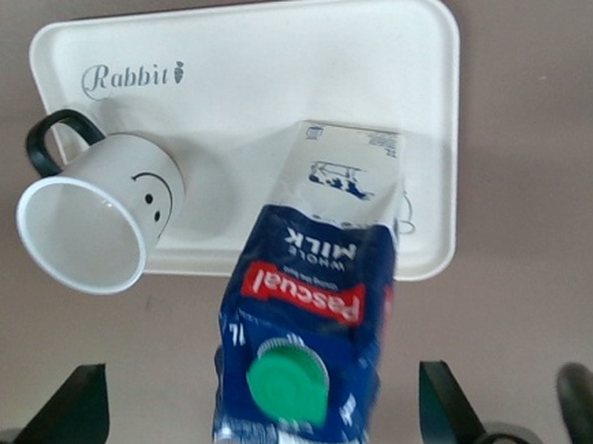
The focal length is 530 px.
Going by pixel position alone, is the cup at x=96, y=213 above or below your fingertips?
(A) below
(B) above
B
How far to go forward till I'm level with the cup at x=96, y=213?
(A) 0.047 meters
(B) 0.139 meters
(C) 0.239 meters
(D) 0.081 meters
C
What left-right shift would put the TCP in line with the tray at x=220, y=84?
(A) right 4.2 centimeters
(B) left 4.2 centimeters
B
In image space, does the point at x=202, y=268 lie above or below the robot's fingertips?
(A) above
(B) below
A
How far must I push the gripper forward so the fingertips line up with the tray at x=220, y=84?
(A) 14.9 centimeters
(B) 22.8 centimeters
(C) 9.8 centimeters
B
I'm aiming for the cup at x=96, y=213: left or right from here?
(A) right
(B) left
B
